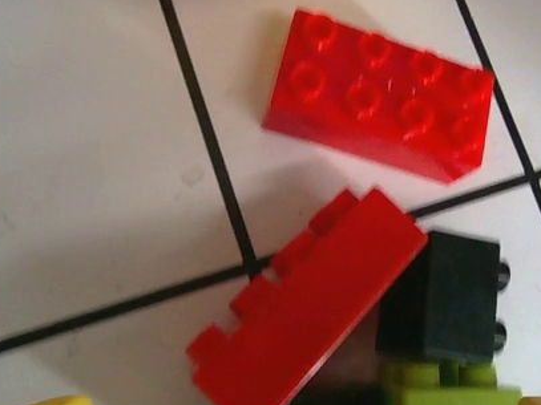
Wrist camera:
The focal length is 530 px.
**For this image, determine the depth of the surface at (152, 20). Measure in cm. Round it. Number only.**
16

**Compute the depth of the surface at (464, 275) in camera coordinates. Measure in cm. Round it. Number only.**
13

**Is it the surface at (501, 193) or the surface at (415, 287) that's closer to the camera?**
surface at (415, 287)

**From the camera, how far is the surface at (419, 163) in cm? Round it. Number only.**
16

